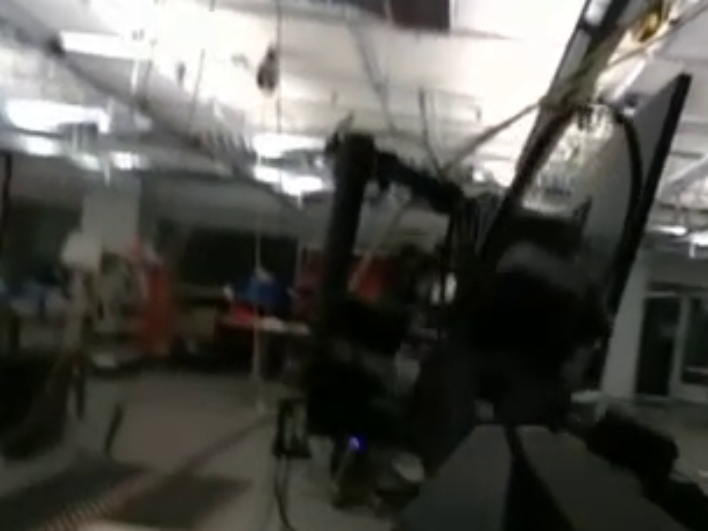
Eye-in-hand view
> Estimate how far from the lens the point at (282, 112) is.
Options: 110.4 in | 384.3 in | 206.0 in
206.0 in
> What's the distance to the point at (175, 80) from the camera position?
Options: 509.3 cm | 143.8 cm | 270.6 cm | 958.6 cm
509.3 cm
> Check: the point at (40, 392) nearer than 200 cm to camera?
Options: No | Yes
No
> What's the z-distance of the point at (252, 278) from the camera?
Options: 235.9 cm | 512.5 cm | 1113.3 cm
512.5 cm
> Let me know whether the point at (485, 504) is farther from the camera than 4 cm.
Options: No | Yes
Yes
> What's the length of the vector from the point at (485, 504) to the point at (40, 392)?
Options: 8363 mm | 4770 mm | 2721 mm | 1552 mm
4770 mm
